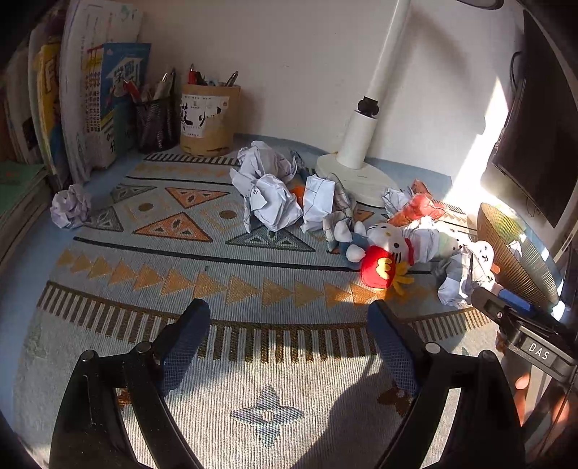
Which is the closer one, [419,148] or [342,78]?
[342,78]

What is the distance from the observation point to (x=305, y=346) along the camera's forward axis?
14.7 cm

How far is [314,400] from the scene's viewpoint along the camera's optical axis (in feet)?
0.385

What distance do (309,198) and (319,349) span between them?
138 mm

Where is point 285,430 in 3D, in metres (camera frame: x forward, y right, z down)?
(0.100, -0.001, 0.117)

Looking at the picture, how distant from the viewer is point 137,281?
15.2 cm

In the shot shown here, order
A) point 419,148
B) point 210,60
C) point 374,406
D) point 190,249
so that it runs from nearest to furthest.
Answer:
point 374,406 → point 190,249 → point 210,60 → point 419,148

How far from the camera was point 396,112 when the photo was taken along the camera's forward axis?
36.4 cm

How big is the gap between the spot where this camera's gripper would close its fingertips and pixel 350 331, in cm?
7.0

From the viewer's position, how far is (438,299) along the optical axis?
0.203 metres

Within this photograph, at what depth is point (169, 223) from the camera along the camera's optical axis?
0.682 feet

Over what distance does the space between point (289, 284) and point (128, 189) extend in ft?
0.798

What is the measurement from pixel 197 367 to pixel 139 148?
378mm

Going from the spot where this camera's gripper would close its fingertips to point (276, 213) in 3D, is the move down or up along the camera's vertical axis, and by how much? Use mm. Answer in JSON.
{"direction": "up", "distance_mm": 60}

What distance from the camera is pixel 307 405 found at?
0.115 meters

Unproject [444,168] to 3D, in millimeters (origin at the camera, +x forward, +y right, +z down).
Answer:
(449, 412, -189)

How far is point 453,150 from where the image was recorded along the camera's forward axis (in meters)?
0.412

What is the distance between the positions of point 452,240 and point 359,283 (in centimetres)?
15.3

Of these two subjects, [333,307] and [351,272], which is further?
[351,272]

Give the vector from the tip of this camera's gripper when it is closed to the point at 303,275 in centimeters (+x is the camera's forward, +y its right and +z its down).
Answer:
(6.5, 1.5, -0.4)

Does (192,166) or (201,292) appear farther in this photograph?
(192,166)

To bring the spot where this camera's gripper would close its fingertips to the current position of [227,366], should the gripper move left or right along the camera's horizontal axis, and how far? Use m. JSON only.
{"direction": "left", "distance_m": 0.039}

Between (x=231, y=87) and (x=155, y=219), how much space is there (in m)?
0.223

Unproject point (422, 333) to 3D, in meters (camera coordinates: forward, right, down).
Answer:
(0.168, 0.128, 0.088)

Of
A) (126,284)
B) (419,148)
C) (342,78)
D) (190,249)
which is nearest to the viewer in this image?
(126,284)

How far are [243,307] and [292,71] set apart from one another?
38.8 centimetres

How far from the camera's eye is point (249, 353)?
0.135m
